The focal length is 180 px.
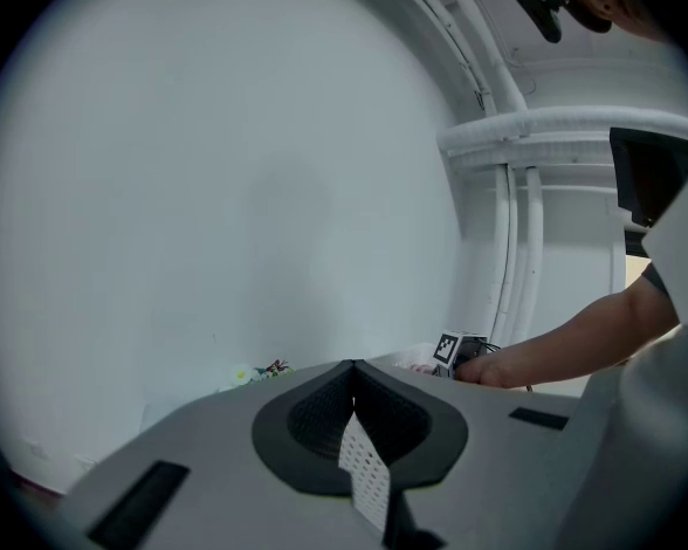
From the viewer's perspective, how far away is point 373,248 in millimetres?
557

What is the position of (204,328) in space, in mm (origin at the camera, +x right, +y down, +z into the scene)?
(-289, 110, 306)

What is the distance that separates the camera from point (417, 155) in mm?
652

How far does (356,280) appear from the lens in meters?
0.53

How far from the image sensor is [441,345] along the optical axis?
0.30 metres

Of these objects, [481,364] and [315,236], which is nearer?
[481,364]

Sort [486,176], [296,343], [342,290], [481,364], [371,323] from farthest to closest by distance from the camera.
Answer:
[486,176]
[371,323]
[342,290]
[296,343]
[481,364]

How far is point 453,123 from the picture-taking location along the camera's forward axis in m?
0.87

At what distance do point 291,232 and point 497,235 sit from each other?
3.251 feet

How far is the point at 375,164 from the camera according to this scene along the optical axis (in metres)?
0.52

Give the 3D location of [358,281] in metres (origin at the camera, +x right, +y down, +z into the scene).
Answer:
(0.044, 0.020, 0.534)

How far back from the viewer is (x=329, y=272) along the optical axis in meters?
0.47

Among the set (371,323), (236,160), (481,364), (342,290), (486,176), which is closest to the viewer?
(481,364)

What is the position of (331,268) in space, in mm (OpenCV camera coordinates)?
(-33, -17, 472)

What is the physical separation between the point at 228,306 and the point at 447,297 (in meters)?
1.06

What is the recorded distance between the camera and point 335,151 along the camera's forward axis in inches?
16.98

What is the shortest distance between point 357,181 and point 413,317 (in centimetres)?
60.6

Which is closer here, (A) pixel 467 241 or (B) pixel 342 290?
(B) pixel 342 290

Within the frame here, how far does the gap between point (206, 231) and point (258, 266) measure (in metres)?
0.13

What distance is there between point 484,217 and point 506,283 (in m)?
0.52

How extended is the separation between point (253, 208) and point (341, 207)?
0.23 m

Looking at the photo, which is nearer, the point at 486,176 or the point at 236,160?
the point at 236,160

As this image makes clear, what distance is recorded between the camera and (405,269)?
0.67 meters
